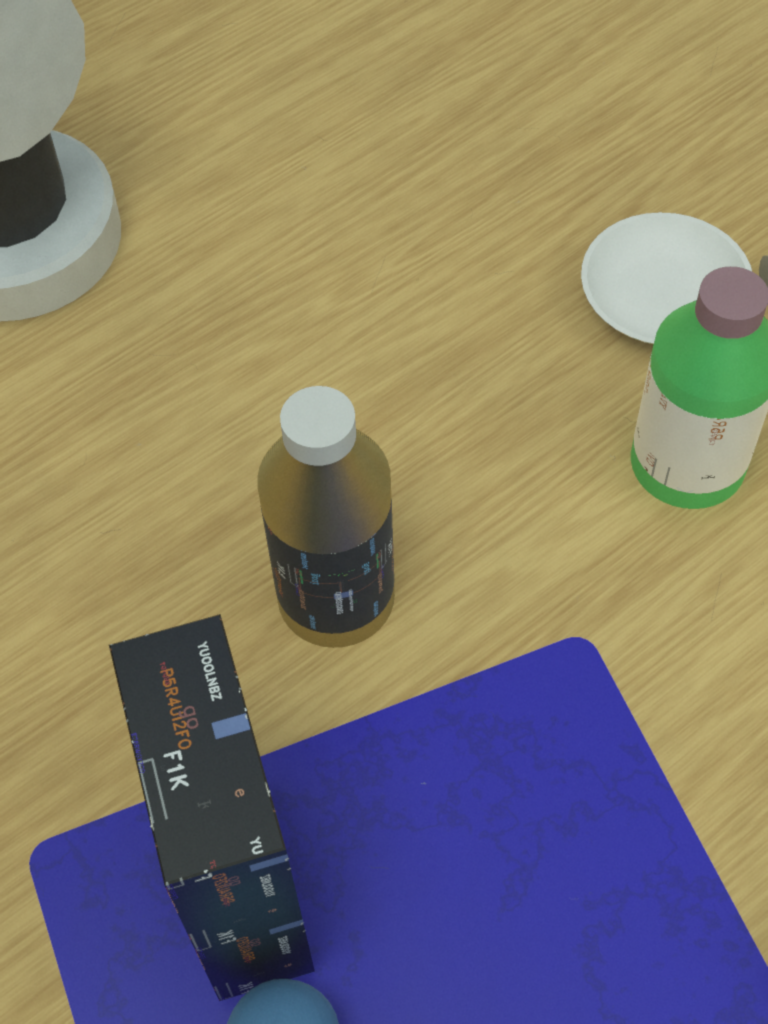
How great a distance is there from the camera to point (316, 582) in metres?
0.667

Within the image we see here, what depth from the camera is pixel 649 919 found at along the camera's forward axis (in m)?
0.650

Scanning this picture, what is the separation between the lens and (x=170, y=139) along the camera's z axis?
0.897 metres

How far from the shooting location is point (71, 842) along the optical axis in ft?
2.211

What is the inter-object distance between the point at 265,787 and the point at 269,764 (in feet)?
0.577

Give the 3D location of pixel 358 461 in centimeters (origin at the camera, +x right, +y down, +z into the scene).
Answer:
(-1.0, -2.1, 62.3)

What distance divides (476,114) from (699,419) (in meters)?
0.299

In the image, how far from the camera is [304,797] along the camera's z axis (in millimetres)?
682

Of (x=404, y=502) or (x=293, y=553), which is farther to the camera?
(x=404, y=502)

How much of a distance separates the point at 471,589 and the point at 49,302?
282mm

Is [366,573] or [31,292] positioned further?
[31,292]

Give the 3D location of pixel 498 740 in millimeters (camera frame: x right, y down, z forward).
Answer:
(52, 105, 695)

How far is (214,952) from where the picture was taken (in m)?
0.577

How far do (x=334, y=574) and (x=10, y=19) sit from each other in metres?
0.293

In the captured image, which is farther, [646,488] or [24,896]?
[646,488]

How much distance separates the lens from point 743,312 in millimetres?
653

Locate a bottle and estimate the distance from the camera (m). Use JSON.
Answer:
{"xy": [705, 393], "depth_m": 0.678}

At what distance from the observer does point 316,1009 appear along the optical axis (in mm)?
595
